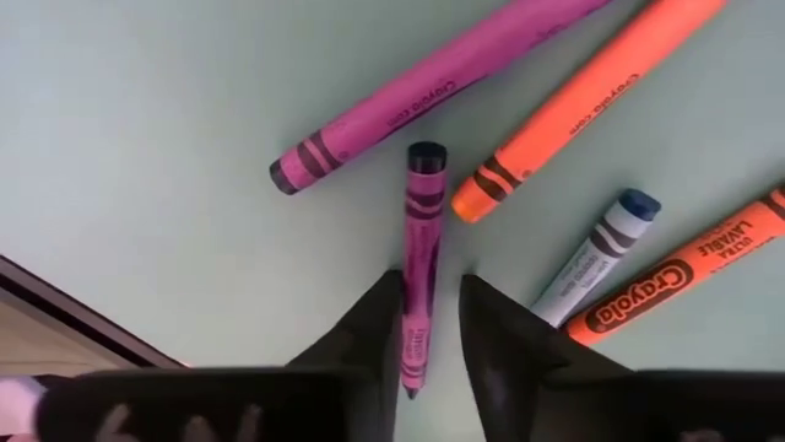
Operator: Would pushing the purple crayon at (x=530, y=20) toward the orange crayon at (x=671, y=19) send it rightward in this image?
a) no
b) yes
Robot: b) yes
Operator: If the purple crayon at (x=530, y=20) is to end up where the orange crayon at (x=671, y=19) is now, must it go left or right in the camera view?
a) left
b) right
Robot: b) right
